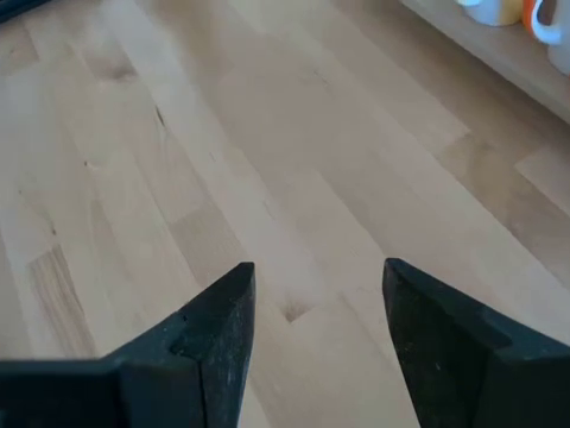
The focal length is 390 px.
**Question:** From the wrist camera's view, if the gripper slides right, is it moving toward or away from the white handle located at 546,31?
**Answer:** toward

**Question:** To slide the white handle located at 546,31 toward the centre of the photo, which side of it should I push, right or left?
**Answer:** right

